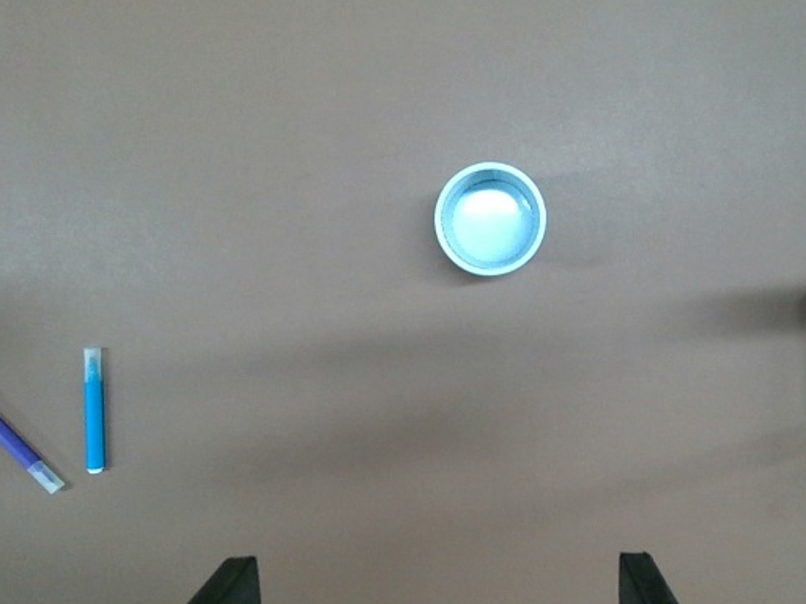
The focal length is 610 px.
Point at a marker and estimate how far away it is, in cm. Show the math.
Pixel: (93, 353)
Endpoints: (92, 348), (96, 472)
Apparent size = sqrt((96 - 92)^2 + (472 - 348)^2) = 124 px
Actual size: about 12.9 cm
Distance from the camera = focal length * actual size / apparent size = 610 * 12.9 / 124 = 63.5 cm
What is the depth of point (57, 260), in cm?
59.9
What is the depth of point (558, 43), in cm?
55.5
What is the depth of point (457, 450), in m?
0.623
